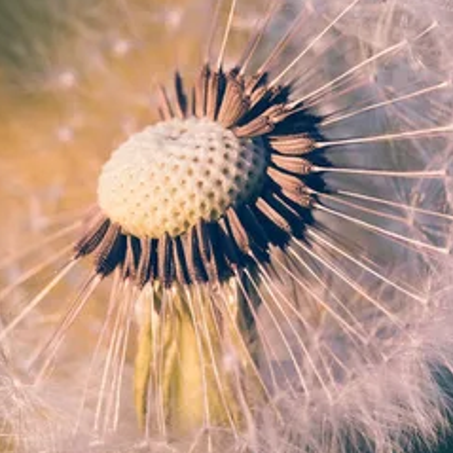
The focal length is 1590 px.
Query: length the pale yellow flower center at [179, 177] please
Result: 1.1cm
